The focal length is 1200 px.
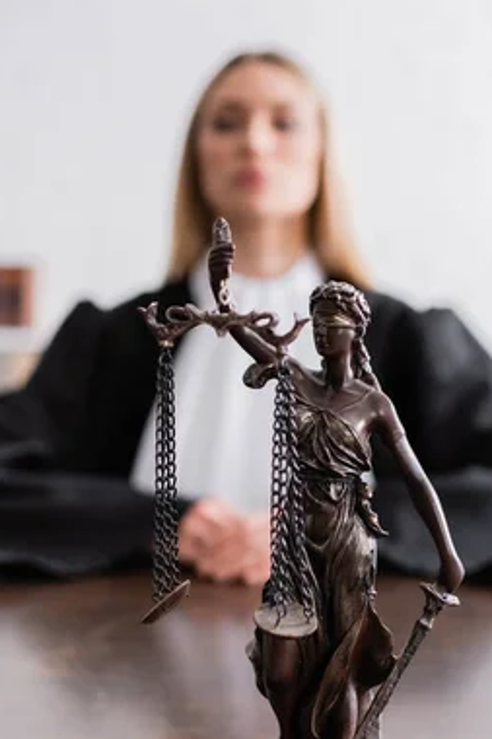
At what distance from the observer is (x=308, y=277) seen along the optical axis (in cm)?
172

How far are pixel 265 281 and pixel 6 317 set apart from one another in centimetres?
196

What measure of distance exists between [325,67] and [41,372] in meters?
2.15

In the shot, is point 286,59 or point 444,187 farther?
point 444,187

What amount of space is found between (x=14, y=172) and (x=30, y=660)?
9.25 feet

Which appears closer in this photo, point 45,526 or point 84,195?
point 45,526

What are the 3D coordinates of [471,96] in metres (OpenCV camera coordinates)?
(0.67, -0.81, 3.53)

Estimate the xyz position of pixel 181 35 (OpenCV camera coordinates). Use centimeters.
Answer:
(-19, -100, 361)

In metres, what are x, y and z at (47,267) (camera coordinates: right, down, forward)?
(-0.60, -0.31, 3.65)

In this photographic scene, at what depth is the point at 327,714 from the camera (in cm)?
61

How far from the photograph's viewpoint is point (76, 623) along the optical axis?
1153 mm

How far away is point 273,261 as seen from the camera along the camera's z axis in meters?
1.71

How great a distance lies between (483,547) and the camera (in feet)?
4.39

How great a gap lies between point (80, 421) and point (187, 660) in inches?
28.0

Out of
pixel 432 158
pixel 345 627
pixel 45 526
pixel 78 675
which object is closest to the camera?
pixel 345 627

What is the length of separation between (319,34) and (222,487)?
2244 millimetres

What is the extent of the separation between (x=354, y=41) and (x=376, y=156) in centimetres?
35

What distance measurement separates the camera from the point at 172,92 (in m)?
3.62

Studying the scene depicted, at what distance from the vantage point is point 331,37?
358cm

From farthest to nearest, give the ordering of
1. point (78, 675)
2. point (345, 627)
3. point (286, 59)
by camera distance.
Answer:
point (286, 59) → point (78, 675) → point (345, 627)

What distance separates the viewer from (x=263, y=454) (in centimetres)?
166

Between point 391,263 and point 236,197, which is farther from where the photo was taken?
point 391,263

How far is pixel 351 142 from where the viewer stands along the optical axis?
3576 millimetres
